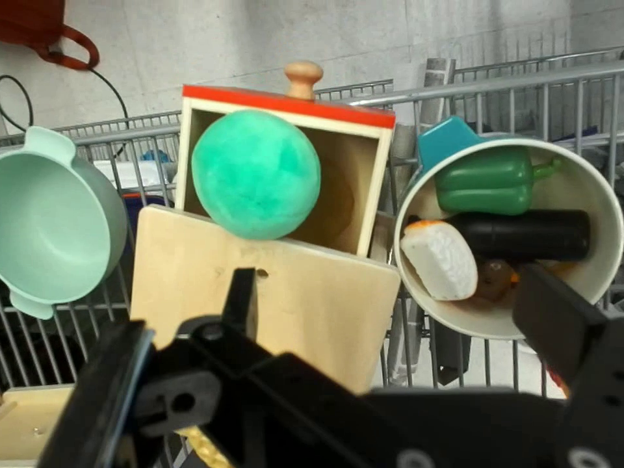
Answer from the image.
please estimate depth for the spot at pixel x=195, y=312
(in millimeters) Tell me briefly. Estimated at 281 mm.
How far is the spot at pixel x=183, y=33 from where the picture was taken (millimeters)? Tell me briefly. Maybe 1035 mm.
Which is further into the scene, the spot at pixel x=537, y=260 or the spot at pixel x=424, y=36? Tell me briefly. the spot at pixel x=424, y=36
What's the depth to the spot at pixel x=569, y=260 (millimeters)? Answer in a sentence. It's about 308 mm away.
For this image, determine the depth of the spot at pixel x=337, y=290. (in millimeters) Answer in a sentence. I'd say 260 mm.
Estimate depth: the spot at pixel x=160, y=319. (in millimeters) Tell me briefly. About 287 mm.
